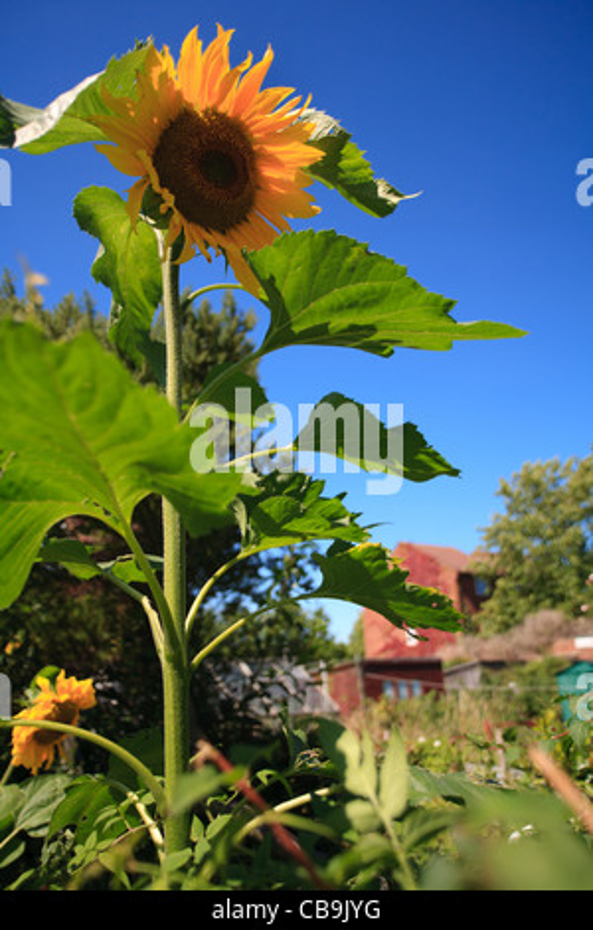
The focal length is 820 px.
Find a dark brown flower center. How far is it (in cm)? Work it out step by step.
Pixel: (208, 169)
Edge pixels: (184, 109), (230, 228)
Span in pixels = sqrt((230 - 184)^2 + (228 - 109)^2) = 128 px
Real span: about 17.9 cm
Depth = focal length * real span / span in pixels = 820 * 17.9 / 128 = 114.7 cm
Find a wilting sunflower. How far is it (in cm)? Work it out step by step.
Pixel: (214, 149)
Edge pixels: (147, 54), (273, 238)
Span in pixels = sqrt((273 - 147)^2 + (238 - 54)^2) = 223 px
Real span: about 31.6 cm
Depth = focal length * real span / span in pixels = 820 * 31.6 / 223 = 116.2 cm
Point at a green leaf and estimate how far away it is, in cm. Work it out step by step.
Pixel: (352, 299)
Edge pixels: (254, 272), (518, 335)
Span in pixels = sqrt((518 - 254)^2 + (335 - 272)^2) = 271 px
Real span: about 33.2 cm
Depth = focal length * real span / span in pixels = 820 * 33.2 / 271 = 100.5 cm
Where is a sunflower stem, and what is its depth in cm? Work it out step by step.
Pixel: (174, 576)
Edge pixels: (169, 250), (174, 849)
Span in pixels = sqrt((174 - 169)^2 + (849 - 250)^2) = 599 px
Real span: about 73.6 cm
Depth = focal length * real span / span in pixels = 820 * 73.6 / 599 = 100.8 cm
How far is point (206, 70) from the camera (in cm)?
113.2
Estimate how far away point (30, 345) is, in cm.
64.3
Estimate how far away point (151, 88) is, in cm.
106.7
